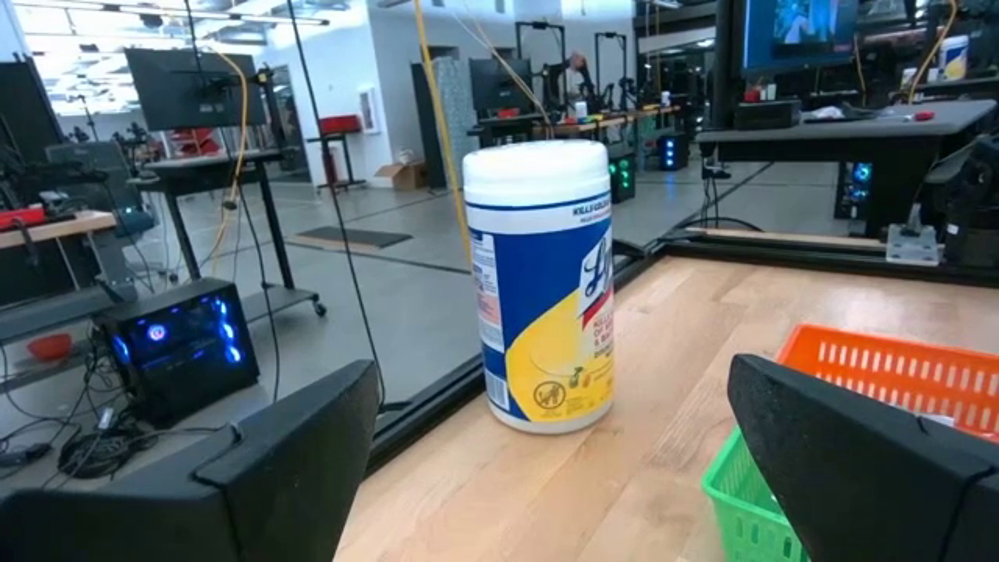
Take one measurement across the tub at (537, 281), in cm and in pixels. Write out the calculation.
True size: about 9.6 cm
Edges: (476, 291), (613, 283)
Apparent size = sqrt((613 - 476)^2 + (291 - 283)^2) = 137 px
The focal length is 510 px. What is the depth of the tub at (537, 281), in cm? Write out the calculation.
Depth = focal length * true size / apparent size = 510 * 9.6 / 137 = 35.7 cm
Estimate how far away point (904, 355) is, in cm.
36.3
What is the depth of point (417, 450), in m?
0.389
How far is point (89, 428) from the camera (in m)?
1.720
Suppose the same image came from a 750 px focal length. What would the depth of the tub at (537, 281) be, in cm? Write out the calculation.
Depth = focal length * true size / apparent size = 750 * 9.6 / 137 = 52.6 cm
